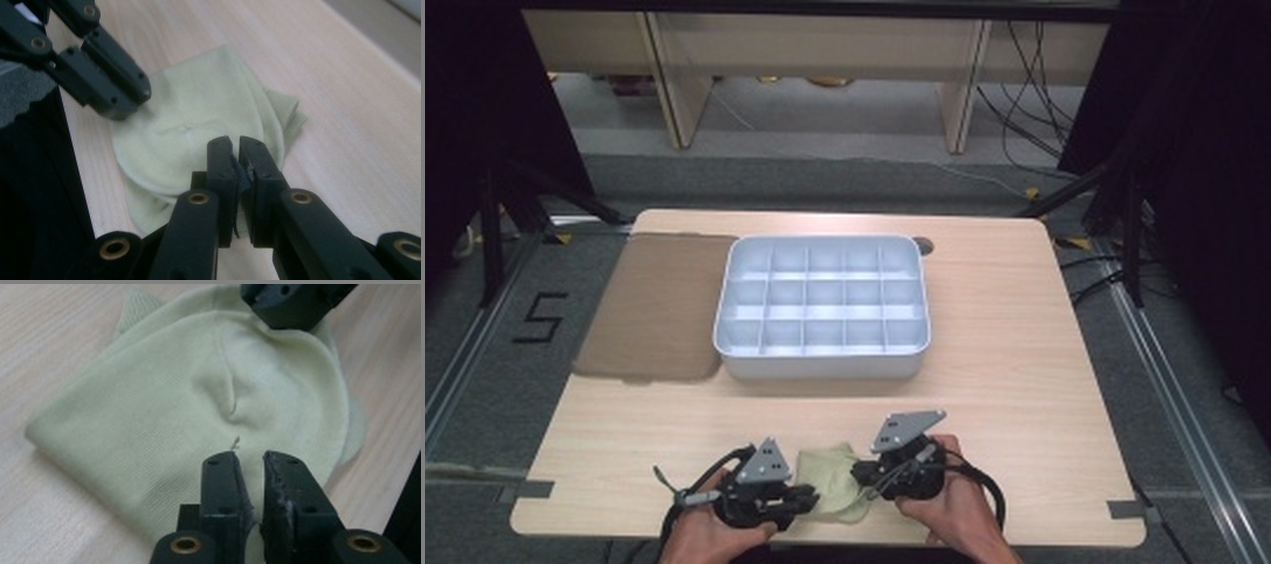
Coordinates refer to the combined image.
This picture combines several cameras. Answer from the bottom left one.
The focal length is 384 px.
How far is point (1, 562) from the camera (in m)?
0.106
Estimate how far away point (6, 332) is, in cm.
14.2
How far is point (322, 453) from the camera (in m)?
0.116
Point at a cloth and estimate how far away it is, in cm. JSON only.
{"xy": [199, 395], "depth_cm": 11.3}
